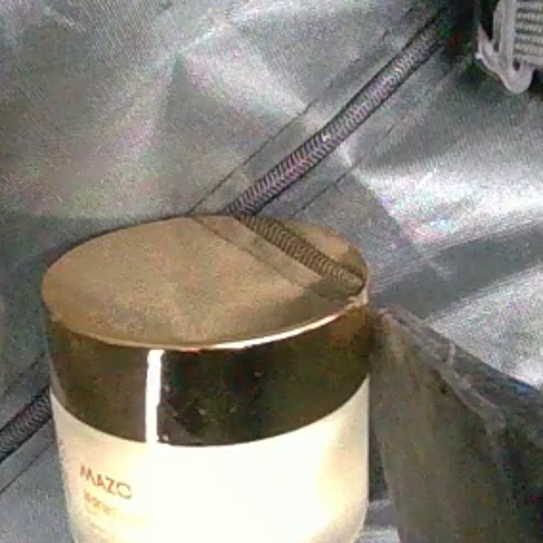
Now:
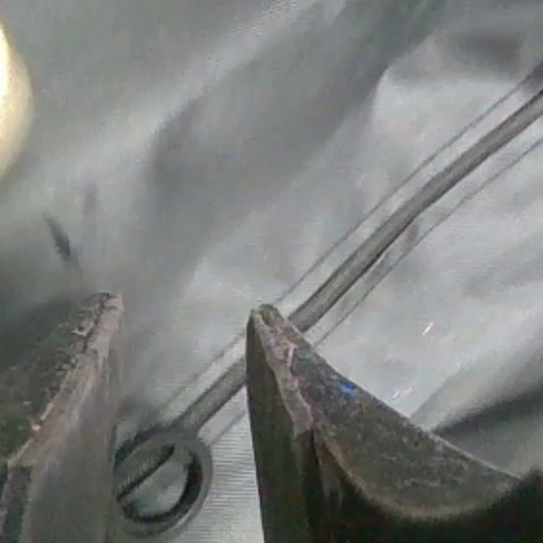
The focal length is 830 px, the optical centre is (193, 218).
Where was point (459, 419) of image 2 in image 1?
hidden
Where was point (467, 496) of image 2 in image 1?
on the gripper
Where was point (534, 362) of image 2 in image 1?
hidden
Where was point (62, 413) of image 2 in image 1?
on the gripper
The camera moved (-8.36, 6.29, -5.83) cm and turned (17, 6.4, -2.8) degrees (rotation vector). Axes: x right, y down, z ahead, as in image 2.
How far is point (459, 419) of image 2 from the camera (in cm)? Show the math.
Match in image 1: hidden, so can't triangulate
Depth by eye ≈ 20.8 cm
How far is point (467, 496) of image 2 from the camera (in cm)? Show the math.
Match in image 1: it moves with the camera, so can't triangulate
Depth by eye ≈ 6.6 cm
